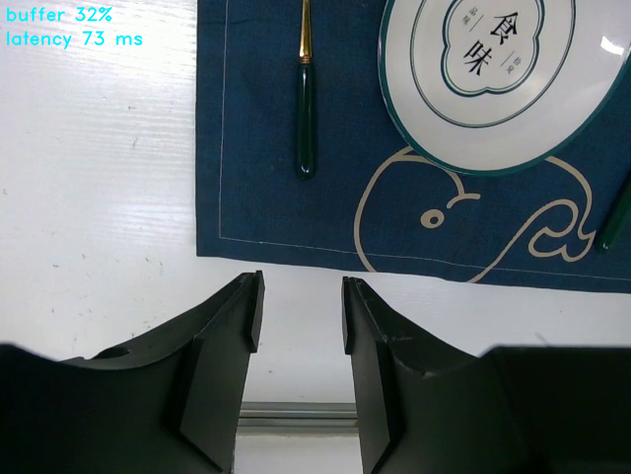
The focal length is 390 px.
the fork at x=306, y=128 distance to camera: 28 cm
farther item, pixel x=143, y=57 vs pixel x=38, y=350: pixel x=38, y=350
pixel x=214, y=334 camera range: 9 cm
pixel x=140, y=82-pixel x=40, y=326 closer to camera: pixel x=140, y=82
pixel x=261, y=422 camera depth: 44 cm
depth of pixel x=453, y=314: 38 cm
